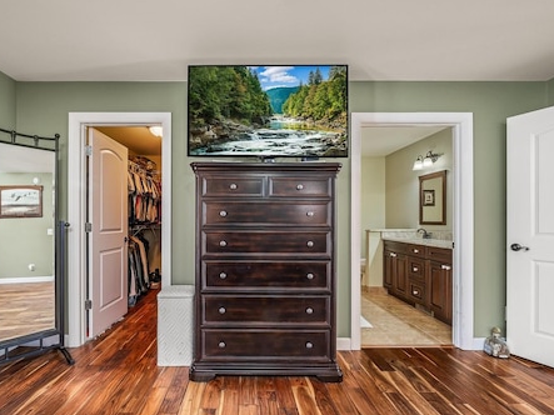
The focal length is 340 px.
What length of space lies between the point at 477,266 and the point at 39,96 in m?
4.23

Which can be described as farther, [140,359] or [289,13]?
[140,359]

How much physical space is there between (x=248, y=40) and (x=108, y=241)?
2387 mm

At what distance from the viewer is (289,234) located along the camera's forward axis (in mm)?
2447

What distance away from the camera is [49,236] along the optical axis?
8.69 ft

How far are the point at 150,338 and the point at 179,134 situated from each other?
196 centimetres

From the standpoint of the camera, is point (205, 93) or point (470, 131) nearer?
point (205, 93)

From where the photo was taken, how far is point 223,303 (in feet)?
7.84

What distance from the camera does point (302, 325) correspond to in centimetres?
242

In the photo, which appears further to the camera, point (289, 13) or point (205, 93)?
point (205, 93)

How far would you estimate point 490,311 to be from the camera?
319 centimetres

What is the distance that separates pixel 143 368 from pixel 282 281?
50.7 inches

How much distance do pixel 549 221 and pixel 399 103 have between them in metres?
1.51

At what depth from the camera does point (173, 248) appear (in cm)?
293

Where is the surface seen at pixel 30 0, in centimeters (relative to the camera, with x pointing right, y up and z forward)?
(-142, 119, 185)

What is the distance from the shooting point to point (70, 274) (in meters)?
2.87

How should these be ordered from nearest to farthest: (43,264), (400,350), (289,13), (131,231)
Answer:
1. (289,13)
2. (43,264)
3. (400,350)
4. (131,231)

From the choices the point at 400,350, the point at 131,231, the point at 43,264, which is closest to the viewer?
the point at 43,264

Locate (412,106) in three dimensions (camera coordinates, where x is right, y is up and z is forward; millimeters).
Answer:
(1187, 896, 3185)

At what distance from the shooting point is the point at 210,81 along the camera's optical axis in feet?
8.87

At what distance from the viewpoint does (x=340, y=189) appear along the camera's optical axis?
120 inches

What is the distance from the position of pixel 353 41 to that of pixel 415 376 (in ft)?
8.08

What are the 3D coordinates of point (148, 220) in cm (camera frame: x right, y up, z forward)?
(-198, -20, 497)
